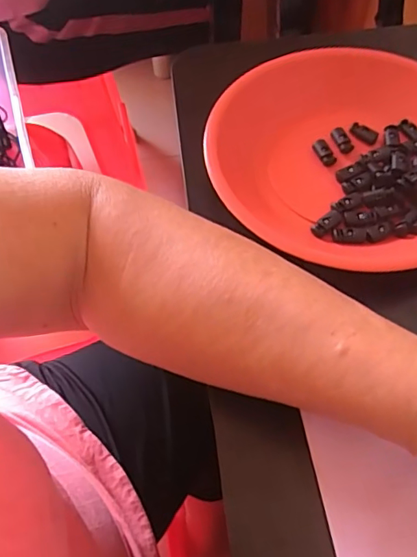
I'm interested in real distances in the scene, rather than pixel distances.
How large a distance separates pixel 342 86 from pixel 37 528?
1.176 ft

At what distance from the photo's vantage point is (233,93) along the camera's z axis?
1.222 ft

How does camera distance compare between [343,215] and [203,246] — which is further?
[343,215]

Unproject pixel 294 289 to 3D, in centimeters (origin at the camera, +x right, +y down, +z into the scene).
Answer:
(4.1, 0.6, 23.9)

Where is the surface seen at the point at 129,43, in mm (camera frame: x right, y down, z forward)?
(-135, -399, 857)

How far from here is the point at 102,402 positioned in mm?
479

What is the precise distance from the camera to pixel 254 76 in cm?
38.1

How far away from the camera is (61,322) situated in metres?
0.293

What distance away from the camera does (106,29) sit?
0.815 metres

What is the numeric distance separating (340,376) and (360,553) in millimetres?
93

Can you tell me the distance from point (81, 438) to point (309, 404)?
0.873 ft

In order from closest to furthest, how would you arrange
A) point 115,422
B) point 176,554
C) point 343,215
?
point 343,215 < point 115,422 < point 176,554

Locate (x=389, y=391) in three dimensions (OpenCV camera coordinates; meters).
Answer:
(0.075, 0.047, 0.209)

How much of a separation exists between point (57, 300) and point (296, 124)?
0.750 feet

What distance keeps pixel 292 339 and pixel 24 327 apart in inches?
5.80

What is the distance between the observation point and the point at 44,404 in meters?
0.448

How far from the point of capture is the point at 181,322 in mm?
246

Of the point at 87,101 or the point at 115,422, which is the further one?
the point at 87,101

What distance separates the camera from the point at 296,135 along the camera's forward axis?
0.385 metres

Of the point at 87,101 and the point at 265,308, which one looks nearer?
the point at 265,308

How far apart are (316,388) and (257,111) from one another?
0.231 meters

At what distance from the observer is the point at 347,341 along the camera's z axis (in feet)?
0.723

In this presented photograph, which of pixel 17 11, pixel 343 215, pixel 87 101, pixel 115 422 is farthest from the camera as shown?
pixel 87 101
